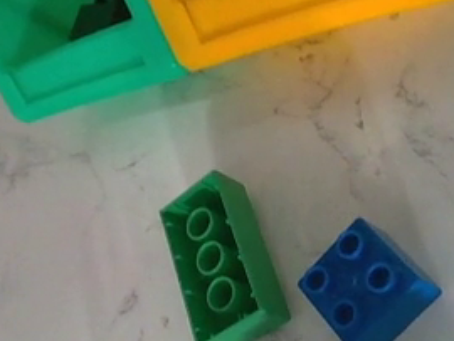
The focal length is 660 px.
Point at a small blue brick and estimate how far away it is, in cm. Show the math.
Position in the image: (365, 288)
Endpoints: (326, 250), (404, 328)
Size in pixels = sqrt((404 - 326)**2 + (328 - 250)**2) = 110 px
Physical size ~ 3.6 cm
Depth = focal length * physical size / size in pixels = 660 * 3.6 / 110 = 21.6 cm
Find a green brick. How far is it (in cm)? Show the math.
Position in the image: (231, 291)
Endpoints: (179, 278), (265, 248)
Size in pixels = sqrt((265 - 179)**2 + (278 - 248)**2) = 91 px
Physical size ~ 3.5 cm
Depth = focal length * physical size / size in pixels = 660 * 3.5 / 91 = 25.4 cm
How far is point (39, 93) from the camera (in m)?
0.334
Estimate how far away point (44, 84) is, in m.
0.328
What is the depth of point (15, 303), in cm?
36.4
